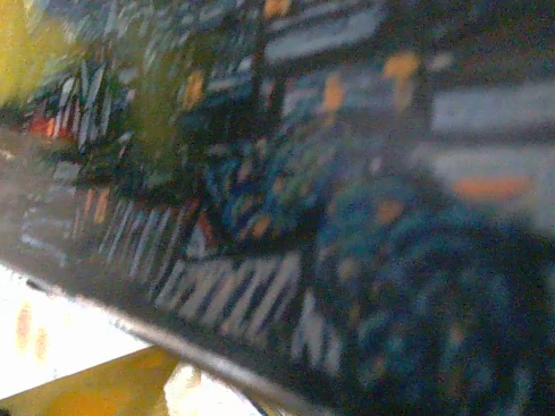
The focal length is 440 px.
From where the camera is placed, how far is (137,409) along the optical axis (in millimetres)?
67

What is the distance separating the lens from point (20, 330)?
0.331 m

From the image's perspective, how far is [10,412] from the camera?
0.068m

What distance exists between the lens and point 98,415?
6.8 cm

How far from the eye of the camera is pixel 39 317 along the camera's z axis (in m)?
0.309

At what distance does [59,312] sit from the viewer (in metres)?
0.286

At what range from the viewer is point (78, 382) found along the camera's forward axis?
75mm

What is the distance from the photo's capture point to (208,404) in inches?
6.71

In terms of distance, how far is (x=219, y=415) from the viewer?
165 mm
